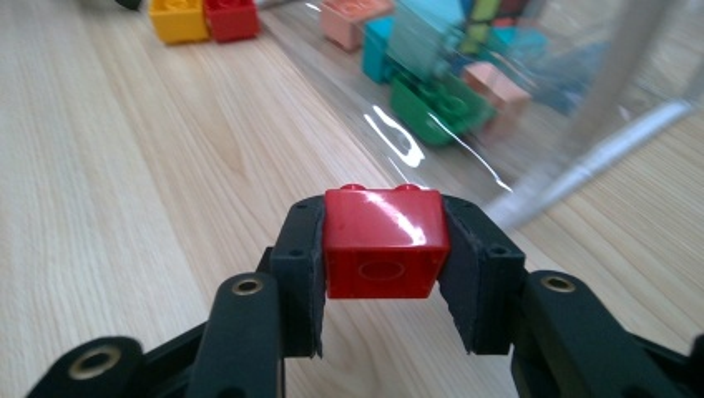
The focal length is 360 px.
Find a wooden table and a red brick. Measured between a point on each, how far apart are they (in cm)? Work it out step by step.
Wooden table: at (102, 206), depth ≈ 16.7 cm
Red brick: at (382, 244), depth ≈ 8.4 cm
Gap in the image plane ≈ 12.4 cm
Depth gap = 16.7 − 8.4 = 8.3 cm
Distance = √(gap in the image plane² + depth gap²) = √(12.4² + 8.3²) = 14.9 cm
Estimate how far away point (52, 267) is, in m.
0.15
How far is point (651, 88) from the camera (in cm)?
23.7
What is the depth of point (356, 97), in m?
0.22
